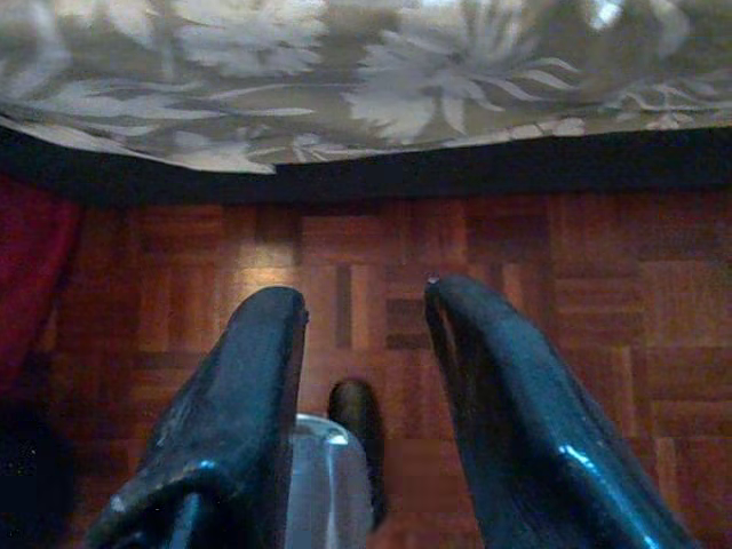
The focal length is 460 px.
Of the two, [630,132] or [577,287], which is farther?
[577,287]

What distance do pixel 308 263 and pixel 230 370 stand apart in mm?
651

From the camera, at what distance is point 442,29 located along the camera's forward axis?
1.186ft

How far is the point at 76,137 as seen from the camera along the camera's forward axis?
1.620 feet

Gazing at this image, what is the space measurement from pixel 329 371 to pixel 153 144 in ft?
1.284

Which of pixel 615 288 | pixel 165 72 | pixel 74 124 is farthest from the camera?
pixel 615 288

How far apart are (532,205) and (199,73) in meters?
0.521

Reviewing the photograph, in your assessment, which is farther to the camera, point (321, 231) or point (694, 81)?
point (321, 231)

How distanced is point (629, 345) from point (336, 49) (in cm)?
61.3

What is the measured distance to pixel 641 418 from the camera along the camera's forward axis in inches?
27.24

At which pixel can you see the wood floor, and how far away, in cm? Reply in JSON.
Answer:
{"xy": [572, 299], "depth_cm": 70.8}

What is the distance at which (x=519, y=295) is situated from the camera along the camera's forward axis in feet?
2.324

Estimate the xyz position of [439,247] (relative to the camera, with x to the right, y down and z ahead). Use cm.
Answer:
(11.2, -3.7, 71.2)

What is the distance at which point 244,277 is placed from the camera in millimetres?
716

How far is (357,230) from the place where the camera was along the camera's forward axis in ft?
2.343

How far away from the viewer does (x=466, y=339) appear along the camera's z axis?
0.081 meters

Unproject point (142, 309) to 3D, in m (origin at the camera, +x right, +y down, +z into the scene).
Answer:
(-0.352, 0.059, 0.718)

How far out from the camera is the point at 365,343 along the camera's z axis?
69.9 cm
